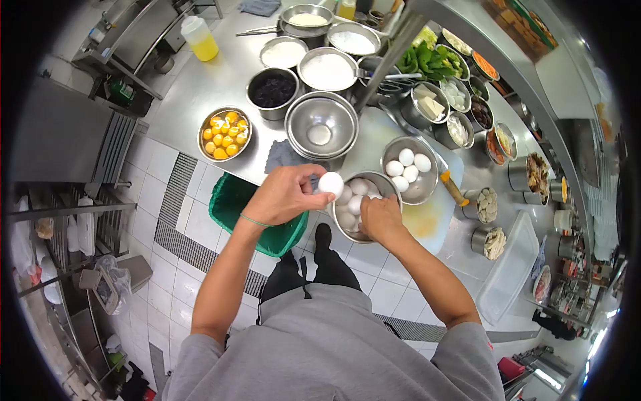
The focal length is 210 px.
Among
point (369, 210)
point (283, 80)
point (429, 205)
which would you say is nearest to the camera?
point (369, 210)

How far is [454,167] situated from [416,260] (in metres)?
0.409

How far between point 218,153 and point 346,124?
0.341 meters

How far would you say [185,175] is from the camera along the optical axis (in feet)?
4.474

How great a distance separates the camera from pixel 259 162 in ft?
1.800

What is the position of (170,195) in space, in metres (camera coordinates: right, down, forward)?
(-1.215, -0.115, 1.348)

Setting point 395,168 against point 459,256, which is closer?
point 395,168

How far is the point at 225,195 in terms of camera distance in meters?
0.837

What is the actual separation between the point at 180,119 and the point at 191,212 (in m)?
1.003

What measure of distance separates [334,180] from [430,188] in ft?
1.074

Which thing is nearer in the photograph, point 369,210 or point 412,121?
point 369,210

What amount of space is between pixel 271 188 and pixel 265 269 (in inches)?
53.57

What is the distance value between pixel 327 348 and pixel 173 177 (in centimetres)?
166.3

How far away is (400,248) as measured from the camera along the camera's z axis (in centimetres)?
35.1

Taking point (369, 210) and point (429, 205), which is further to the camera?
point (429, 205)

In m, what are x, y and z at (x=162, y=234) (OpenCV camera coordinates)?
(-1.309, 0.202, 1.326)

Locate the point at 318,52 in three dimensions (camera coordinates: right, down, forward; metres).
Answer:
(-0.004, -0.437, 0.449)

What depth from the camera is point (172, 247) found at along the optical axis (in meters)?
1.342

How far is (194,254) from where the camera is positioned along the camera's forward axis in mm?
1399

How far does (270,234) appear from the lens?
916mm

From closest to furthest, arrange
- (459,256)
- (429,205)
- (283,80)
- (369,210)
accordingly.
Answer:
(369,210)
(283,80)
(429,205)
(459,256)

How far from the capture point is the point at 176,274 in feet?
4.464

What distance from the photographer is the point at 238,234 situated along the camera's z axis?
0.901 ft
